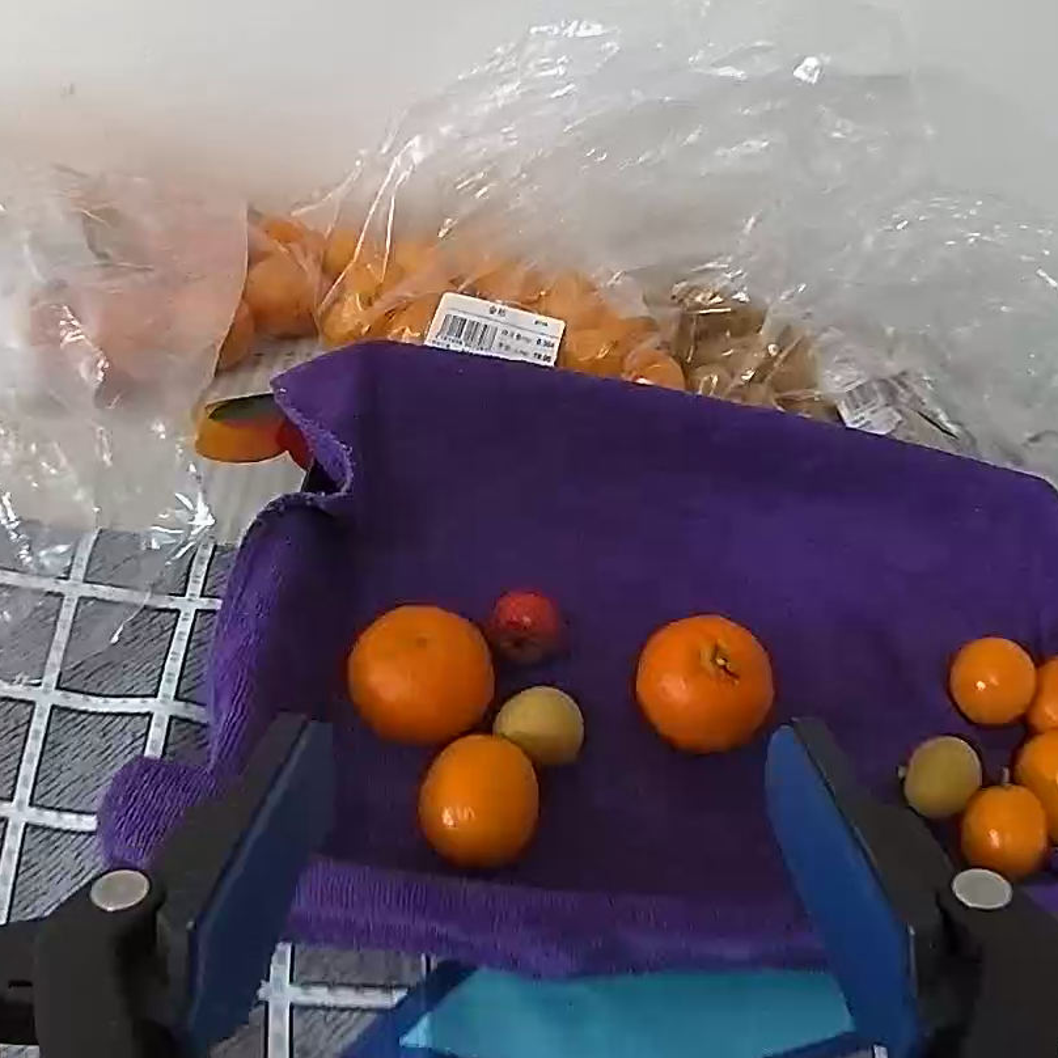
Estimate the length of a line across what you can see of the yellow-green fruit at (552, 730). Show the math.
Actual size ≈ 2.6 cm
Edge pixels: (508, 698), (580, 750)
Apparent size = sqrt((580 - 508)^2 + (750 - 698)^2) = 89 px
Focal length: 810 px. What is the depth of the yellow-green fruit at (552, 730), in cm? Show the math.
Distance from the camera = focal length * actual size / apparent size = 810 * 2.6 / 89 = 23.7 cm
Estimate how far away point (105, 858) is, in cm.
16.2
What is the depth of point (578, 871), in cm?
20.9
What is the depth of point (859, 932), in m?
0.07
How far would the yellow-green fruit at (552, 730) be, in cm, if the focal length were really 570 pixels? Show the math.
Distance from the camera = focal length * actual size / apparent size = 570 * 2.6 / 89 = 16.7 cm
